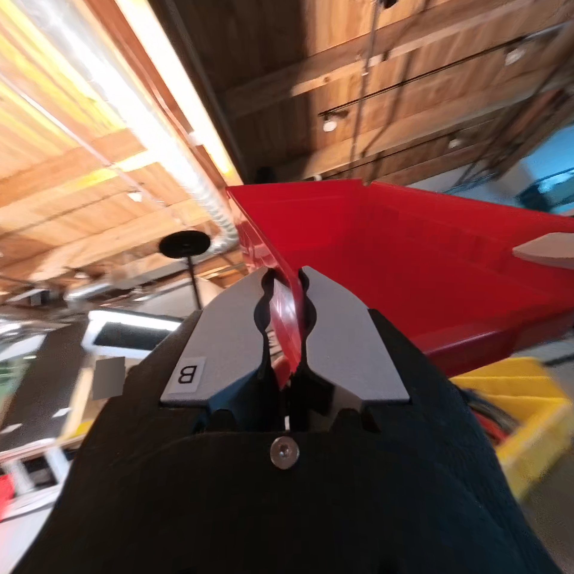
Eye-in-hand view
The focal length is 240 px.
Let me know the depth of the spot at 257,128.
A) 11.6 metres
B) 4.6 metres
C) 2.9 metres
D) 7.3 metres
C)
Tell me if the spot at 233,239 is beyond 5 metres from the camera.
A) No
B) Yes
A)
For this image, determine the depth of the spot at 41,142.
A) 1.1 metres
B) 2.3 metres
B)
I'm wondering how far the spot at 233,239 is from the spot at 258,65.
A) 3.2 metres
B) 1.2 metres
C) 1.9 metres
C)
